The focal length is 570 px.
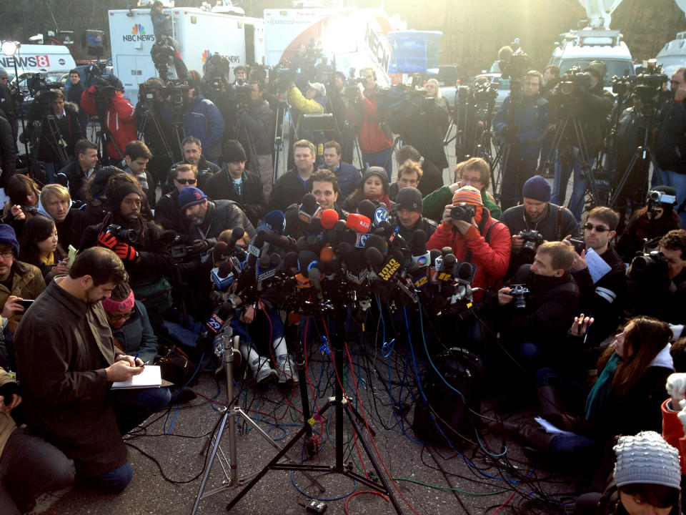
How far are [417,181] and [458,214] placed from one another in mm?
1428

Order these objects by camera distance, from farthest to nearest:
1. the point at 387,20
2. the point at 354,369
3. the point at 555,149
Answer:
the point at 387,20 > the point at 555,149 > the point at 354,369

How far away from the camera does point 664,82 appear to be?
640 centimetres

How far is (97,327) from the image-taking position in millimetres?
3033

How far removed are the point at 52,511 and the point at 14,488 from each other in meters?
0.28

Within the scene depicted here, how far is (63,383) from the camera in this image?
2744mm

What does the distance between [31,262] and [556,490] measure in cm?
385

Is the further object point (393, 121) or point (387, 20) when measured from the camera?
point (387, 20)

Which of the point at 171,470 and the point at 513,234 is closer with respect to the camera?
the point at 171,470

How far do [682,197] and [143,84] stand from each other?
6.57 metres

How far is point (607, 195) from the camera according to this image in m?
7.00

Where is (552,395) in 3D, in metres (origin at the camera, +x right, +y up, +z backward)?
(1.28, -0.84, -3.48)

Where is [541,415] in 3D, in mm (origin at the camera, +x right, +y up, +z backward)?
(1252, -999, -3596)

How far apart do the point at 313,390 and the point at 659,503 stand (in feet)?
7.74

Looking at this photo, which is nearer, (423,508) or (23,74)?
(423,508)

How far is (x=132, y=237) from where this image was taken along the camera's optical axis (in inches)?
168

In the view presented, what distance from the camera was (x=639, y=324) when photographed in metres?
2.92

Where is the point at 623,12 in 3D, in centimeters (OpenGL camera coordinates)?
(1183, 1033, -2403)

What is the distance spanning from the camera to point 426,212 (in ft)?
17.6

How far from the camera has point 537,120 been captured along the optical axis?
7.09 m

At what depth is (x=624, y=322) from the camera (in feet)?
13.0

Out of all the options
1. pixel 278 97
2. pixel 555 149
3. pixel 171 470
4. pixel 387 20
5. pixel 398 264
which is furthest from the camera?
pixel 387 20

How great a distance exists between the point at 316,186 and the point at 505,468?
2.36m
